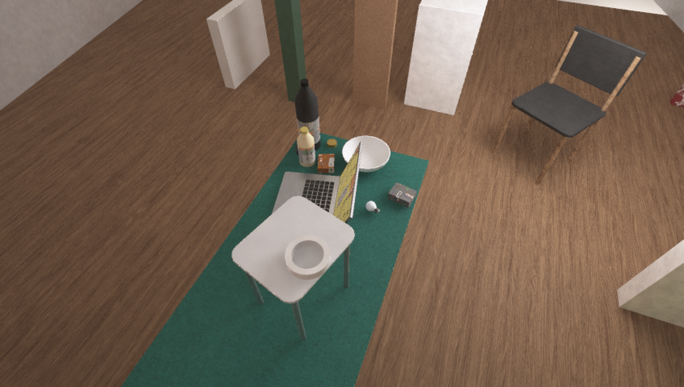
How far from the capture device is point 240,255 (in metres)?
0.85

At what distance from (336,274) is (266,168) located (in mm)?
1619

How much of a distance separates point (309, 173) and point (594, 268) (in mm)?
1793

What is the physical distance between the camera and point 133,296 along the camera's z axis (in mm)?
1966

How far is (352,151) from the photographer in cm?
148.2

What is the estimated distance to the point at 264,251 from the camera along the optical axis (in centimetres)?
86.0

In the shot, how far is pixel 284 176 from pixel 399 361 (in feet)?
3.54

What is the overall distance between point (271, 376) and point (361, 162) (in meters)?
0.84

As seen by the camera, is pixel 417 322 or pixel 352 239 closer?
pixel 352 239

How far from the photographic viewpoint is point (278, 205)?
1.30 m

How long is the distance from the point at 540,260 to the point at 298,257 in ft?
5.90

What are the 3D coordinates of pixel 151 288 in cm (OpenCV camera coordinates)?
(-106.7, 53.0, 199.7)

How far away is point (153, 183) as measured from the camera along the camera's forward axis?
250.7cm

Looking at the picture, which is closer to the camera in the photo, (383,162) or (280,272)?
(280,272)

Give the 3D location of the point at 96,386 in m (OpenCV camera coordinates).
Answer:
(-1.154, 0.907, 1.677)

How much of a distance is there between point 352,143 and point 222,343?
2.880ft

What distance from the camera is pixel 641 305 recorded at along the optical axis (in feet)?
6.04

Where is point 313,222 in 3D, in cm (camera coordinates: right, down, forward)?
(-7.3, 7.3, 91.5)

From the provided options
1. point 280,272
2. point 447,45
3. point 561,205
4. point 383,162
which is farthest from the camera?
point 447,45

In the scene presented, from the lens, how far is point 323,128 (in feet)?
9.47

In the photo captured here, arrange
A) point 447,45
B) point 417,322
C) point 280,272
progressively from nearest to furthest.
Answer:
point 280,272
point 417,322
point 447,45

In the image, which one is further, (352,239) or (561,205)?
(561,205)

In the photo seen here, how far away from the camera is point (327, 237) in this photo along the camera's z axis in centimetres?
88.5
